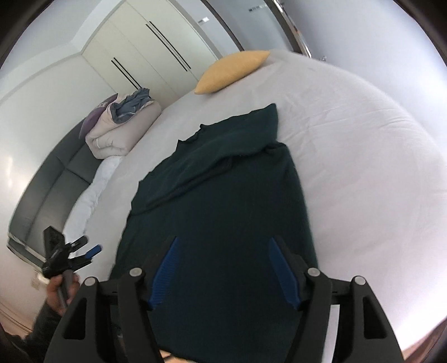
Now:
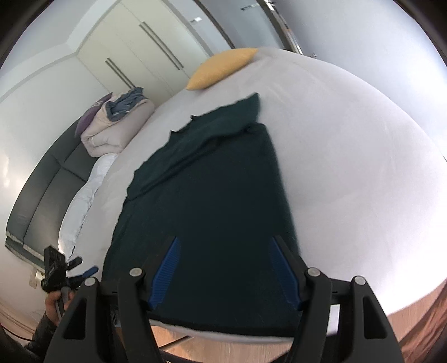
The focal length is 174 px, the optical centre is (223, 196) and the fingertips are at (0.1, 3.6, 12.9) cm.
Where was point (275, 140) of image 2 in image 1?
[299, 166]
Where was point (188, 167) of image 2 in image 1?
[199, 188]
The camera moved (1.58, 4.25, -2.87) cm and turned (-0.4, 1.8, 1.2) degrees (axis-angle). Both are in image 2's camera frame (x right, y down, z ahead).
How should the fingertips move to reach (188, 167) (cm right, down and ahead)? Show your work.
In image 1: (199, 188)
Lens distortion: too large to triangulate
Depth by eye: about 34.5 cm
Right of the camera: about -7.1 cm
Down from the camera: about -5.9 cm
Offset = (right, down, depth) - fingertips = (-7.1, -5.9, 34.5) - (0.1, 3.6, 12.9) = (-7.2, -9.5, 21.6) cm
Is that point where the fingertips would close? no
